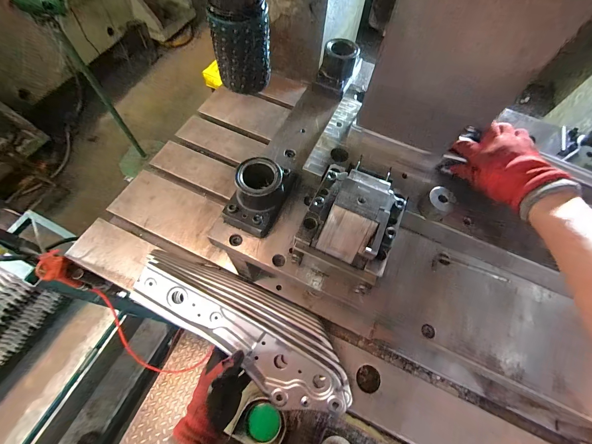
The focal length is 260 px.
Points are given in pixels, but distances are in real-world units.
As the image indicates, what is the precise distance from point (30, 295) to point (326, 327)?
920 mm

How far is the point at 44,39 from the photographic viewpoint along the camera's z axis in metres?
1.49

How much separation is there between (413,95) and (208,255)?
0.58 m

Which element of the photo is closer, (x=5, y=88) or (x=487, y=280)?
(x=487, y=280)

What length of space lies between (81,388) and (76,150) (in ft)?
6.82

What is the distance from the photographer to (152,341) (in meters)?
1.39

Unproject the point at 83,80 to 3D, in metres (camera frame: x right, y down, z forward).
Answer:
(-1.671, -1.110, 2.057)

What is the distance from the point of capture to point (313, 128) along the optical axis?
53.3 centimetres

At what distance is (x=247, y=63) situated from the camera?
0.22 m

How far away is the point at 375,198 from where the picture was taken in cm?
35.3

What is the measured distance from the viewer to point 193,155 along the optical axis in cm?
76.5

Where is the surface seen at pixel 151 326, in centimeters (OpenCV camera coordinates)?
(-75.9, 55.1, 137.9)

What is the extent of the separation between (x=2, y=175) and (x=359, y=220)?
8.586 ft

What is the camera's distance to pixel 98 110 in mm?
2217

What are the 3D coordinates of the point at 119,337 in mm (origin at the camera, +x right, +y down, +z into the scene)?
(-646, 422, 957)

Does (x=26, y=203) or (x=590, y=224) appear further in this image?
(x=26, y=203)

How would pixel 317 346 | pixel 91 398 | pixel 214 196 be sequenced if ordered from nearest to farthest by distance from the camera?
pixel 317 346 → pixel 214 196 → pixel 91 398

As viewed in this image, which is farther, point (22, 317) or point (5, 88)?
point (5, 88)

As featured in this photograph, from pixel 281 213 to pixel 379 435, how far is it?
47.8cm

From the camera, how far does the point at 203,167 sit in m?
0.76

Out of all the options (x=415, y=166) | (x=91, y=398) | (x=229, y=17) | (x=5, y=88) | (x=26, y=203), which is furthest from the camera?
(x=26, y=203)

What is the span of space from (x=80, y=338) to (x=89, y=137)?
6.627 feet

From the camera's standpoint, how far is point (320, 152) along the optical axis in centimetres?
44.8
